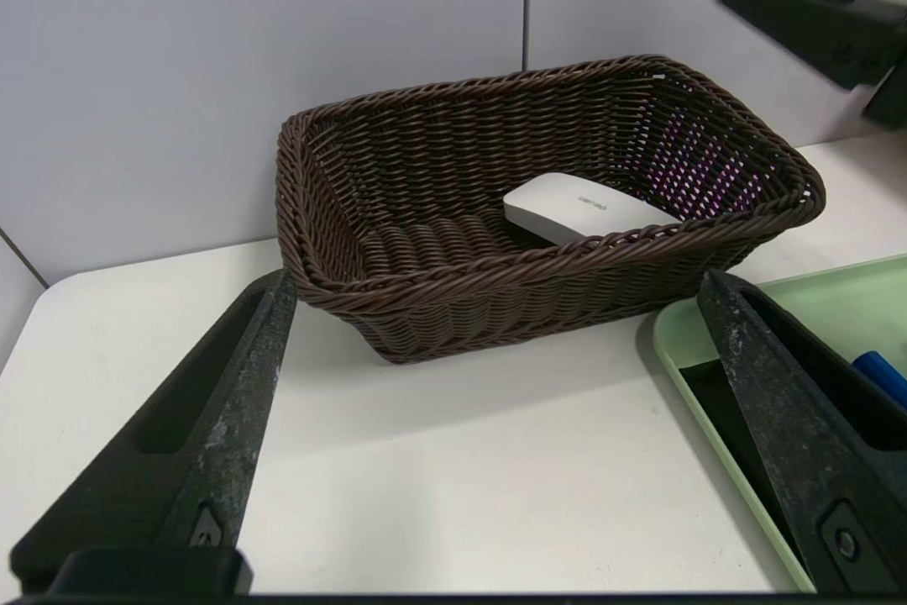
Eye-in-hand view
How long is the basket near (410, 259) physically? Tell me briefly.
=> About 29.5cm.
